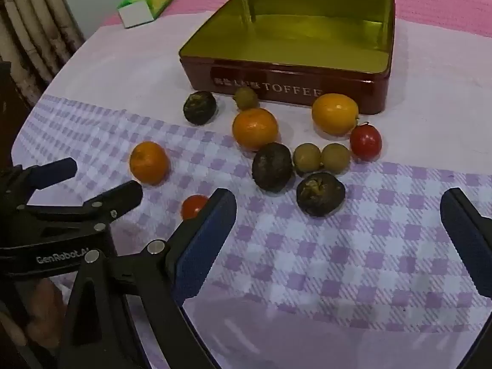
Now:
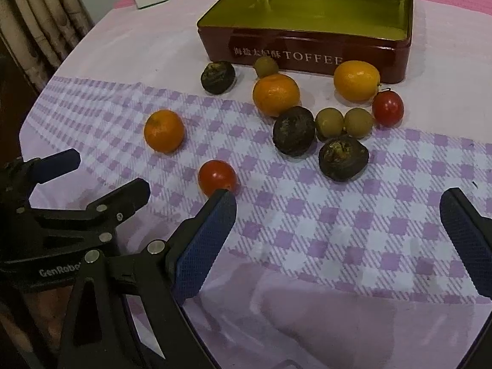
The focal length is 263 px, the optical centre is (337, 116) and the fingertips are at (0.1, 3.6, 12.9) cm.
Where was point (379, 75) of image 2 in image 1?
[358, 107]
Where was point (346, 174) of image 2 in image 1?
[323, 210]
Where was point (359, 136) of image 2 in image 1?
[336, 171]
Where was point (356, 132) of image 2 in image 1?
[333, 168]
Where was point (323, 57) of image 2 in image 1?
[302, 89]
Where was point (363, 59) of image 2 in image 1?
[342, 92]
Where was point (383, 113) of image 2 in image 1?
[360, 148]
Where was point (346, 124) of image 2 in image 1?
[323, 160]
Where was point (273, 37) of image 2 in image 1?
[253, 68]
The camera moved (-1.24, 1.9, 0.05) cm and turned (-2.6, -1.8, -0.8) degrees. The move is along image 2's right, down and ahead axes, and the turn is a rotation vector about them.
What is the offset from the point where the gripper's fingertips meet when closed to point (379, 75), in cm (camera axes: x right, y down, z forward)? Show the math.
Match in image 1: (358, 107)
Lens distortion: small
Without the rotation = (358, 107) rotated by (2.6, 1.8, 0.8) degrees = (367, 95)
Parallax in y = 95 - 75 = 20 px
Pixels from centre = 95 - 116 = -21 px
Depth = (focal length · move down - pixels from centre · move ahead) / parallax = (263 · 1.9 - (-21) · 0.05) / 20 = (499.7 - (-1.05)) / 20 = 500.75 / 20 = 25.0 cm
Right of the camera = (x - centre x) · depth / focal length = (379 - 337) · 25.0 / 263 = 4.0 cm
Down from the camera = (y - centre y) · depth / focal length = (75 - 116) · 25.0 / 263 = -3.9 cm
Offset = (right, down, depth) - fingertips = (4.0, -3.9, 25.0) - (0.1, 3.6, 12.9) = (3.9, -7.5, 12.1) cm
Would closing now pinch that exact spot? no
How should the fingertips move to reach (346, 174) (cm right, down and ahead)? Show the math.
Match in image 1: (323, 210)
Lens distortion: too large to triangulate
Depth ≈ 18.6 cm
Right of the camera = (x - centre x) · depth / focal length = (346 - 337) · 18.6 / 263 = 0.6 cm
Down from the camera = (y - centre y) · depth / focal length = (174 - 116) · 18.6 / 263 = 4.1 cm
Offset = (right, down, depth) - fingertips = (0.6, 4.1, 18.6) - (0.1, 3.6, 12.9) = (0.5, 0.5, 5.7) cm
Would closing now pinch that exact spot? no
